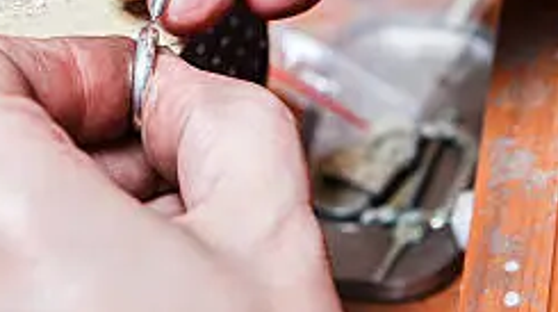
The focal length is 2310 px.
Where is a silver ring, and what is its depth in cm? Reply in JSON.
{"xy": [144, 71], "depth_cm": 42.5}
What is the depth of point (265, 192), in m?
0.383
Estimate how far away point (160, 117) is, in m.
0.414
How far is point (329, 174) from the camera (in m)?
0.578
